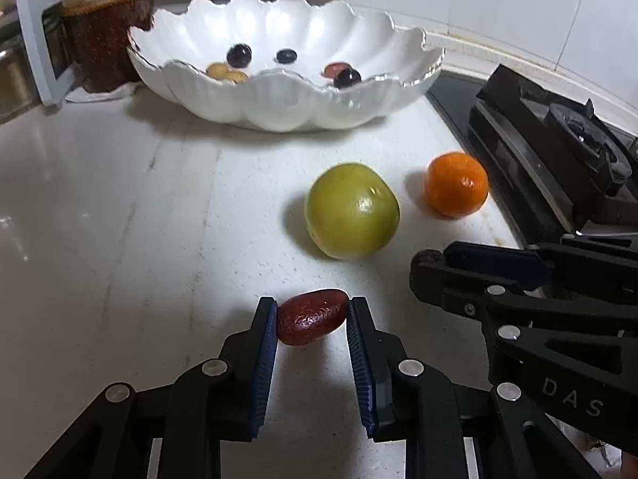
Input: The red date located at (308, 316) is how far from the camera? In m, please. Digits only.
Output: 0.117
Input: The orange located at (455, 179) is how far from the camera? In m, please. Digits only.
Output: 0.187
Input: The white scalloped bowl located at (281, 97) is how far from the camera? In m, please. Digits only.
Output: 0.178
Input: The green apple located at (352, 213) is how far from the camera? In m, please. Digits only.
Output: 0.146
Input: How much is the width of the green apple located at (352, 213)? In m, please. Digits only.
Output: 0.044
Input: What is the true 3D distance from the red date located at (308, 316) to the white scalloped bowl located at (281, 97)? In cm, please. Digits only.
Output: 12.3
